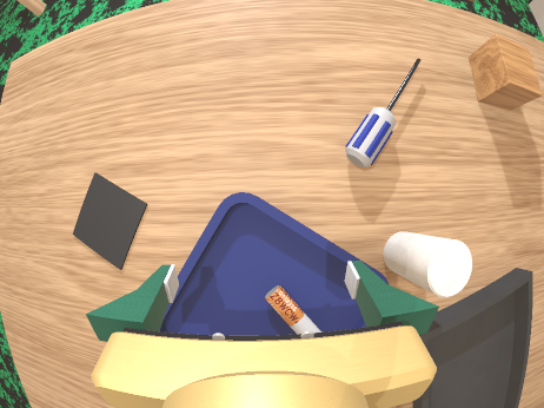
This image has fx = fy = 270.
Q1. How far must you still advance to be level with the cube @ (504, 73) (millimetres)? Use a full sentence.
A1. The fingertips would draw level with the cube @ (504, 73) after a forward move of 44 millimetres.

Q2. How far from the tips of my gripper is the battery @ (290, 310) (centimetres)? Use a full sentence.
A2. The straight-line distance between the gripper tips and the battery @ (290, 310) is 4.8 centimetres.

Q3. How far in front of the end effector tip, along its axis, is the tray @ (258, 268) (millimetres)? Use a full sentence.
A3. The tray @ (258, 268) lies ahead of the gripper tips, along the gripper axis, by 40 millimetres.

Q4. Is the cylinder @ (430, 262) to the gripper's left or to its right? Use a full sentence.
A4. To line up with the cylinder @ (430, 262), the gripper must shift right.

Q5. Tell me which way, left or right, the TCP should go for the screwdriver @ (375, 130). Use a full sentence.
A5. With the gripper as reference, the screwdriver @ (375, 130) sits to the right.

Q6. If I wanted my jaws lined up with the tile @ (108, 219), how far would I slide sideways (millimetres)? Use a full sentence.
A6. Measured sideways from the fingers, the position of the tile @ (108, 219) is 127 millimetres left.

